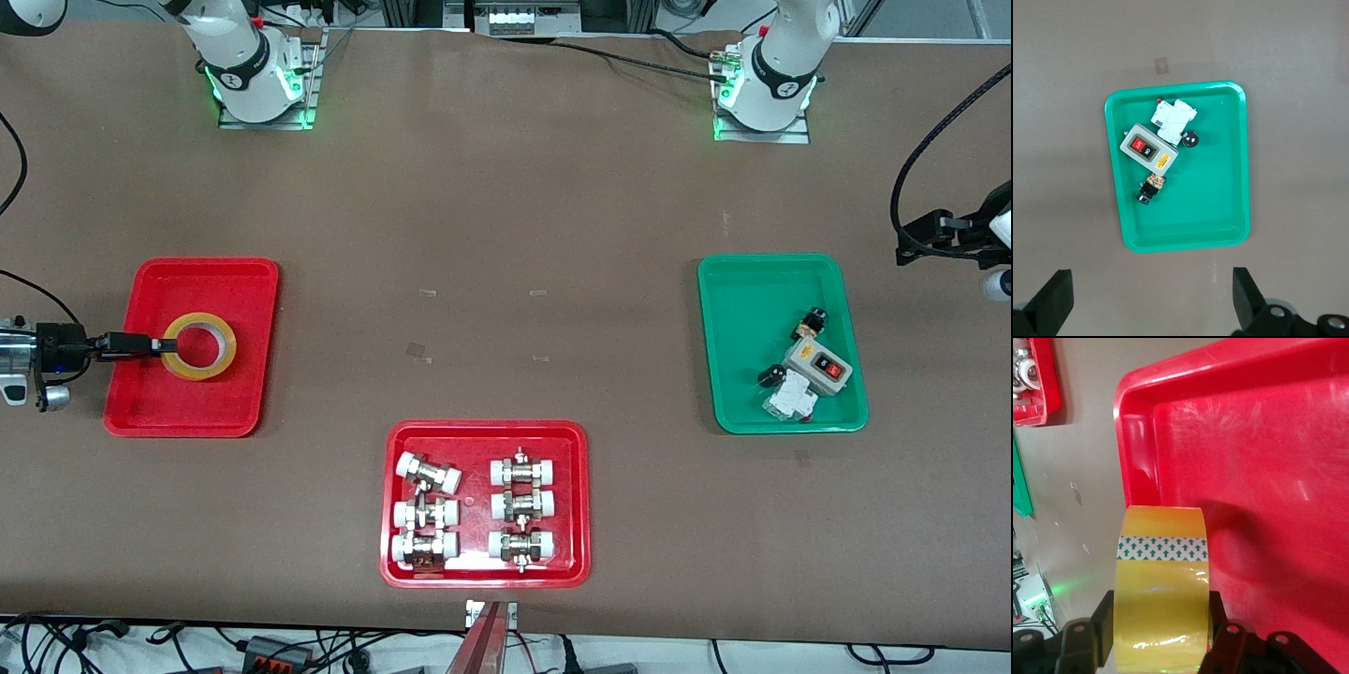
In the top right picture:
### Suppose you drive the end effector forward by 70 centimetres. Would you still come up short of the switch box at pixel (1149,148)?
no

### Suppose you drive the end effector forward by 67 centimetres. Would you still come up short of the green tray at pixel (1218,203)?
no

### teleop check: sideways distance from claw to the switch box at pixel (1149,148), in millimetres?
Approximately 31 millimetres to the left.

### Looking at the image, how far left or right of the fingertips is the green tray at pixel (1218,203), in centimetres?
Close to 10.9 centimetres to the right.

